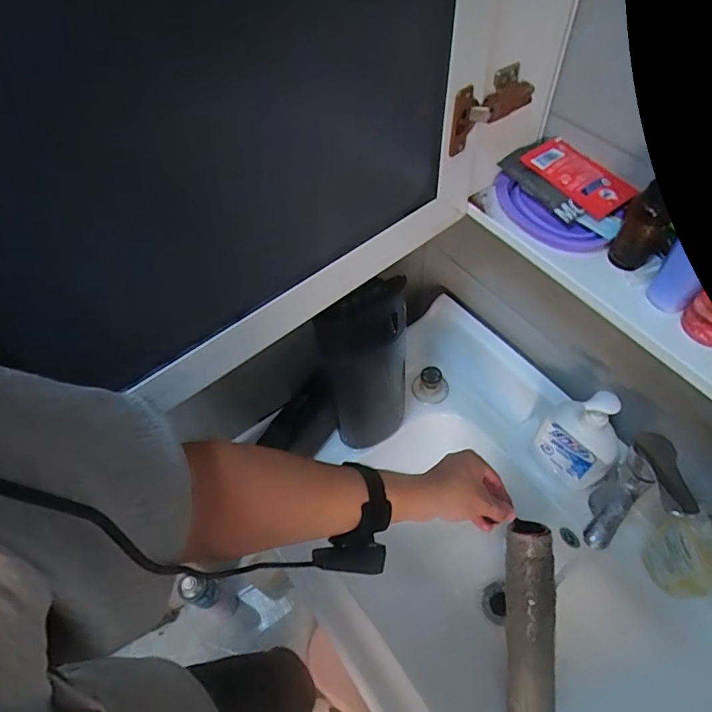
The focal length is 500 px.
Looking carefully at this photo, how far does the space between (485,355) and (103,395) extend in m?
0.60

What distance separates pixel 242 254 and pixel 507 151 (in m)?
0.31

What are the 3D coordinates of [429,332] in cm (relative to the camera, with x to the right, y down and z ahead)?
(12.2, -3.9, 82.6)

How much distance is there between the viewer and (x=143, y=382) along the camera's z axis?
1.260 feet

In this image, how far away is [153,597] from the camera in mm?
301

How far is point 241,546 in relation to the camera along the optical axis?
0.40 metres

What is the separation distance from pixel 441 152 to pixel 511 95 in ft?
0.26

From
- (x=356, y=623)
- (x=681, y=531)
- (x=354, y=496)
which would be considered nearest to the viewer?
(x=354, y=496)

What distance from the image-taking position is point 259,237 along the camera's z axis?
40.0 cm

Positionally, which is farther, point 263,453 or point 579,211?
point 579,211

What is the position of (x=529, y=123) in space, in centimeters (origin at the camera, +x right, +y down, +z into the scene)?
(18.0, -24.2, 51.5)

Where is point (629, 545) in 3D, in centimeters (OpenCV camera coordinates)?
(37.2, 25.8, 67.6)

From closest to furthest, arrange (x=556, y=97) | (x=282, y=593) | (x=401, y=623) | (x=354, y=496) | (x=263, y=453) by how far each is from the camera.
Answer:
(x=263, y=453) < (x=354, y=496) < (x=556, y=97) < (x=401, y=623) < (x=282, y=593)

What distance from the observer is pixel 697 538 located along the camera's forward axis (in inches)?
21.98

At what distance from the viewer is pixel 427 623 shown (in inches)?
29.58

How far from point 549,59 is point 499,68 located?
0.260ft

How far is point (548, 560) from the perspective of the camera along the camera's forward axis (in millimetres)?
601

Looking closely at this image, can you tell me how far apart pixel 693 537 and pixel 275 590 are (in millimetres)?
1065

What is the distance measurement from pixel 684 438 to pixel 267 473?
51.4cm

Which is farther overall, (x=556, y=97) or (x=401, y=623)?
(x=401, y=623)

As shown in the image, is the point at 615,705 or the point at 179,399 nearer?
the point at 179,399

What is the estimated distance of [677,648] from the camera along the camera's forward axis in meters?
0.62

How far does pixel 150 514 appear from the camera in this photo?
0.29 m
